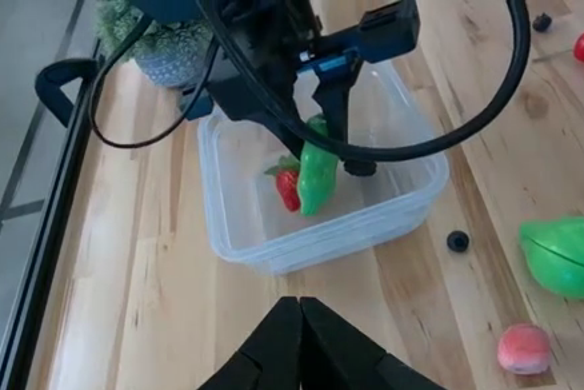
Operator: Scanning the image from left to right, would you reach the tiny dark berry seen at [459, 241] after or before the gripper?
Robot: after
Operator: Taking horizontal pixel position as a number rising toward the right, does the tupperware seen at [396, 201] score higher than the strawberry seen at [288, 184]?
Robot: yes
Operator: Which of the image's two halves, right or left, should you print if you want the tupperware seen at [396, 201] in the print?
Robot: right
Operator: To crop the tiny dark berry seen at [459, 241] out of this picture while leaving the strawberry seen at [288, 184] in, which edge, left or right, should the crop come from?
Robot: right
